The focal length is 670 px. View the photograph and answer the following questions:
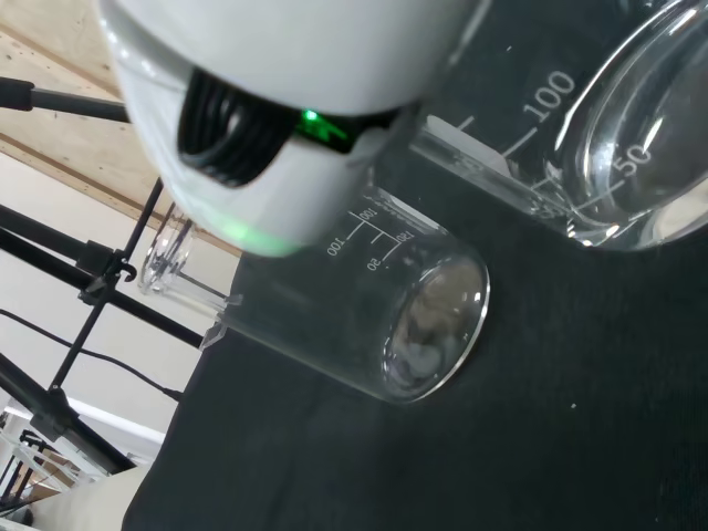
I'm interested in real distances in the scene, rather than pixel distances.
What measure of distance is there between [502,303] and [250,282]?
7.9 centimetres

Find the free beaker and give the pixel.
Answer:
(365, 299)

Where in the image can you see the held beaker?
(597, 132)

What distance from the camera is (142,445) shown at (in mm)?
2126

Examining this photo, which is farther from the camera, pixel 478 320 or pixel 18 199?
pixel 18 199

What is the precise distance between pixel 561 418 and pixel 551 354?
2.0 cm

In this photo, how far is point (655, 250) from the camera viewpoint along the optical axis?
6.63 inches

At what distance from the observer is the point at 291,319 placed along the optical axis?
21.8 cm

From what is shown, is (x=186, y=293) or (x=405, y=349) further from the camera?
(x=405, y=349)

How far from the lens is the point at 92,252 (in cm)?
72.1

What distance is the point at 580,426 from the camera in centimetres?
16.1

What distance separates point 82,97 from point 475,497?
616 mm

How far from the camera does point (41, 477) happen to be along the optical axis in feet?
11.32

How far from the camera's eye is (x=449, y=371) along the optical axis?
21.7 centimetres

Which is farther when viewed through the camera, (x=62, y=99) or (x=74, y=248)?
(x=74, y=248)

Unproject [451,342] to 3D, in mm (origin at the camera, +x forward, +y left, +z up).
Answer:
(223, -31, -25)

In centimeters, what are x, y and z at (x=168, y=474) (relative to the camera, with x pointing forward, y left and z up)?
(43.4, 12.0, -13.2)

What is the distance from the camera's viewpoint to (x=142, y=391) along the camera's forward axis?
6.861 ft

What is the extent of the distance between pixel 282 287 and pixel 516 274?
7.4 cm
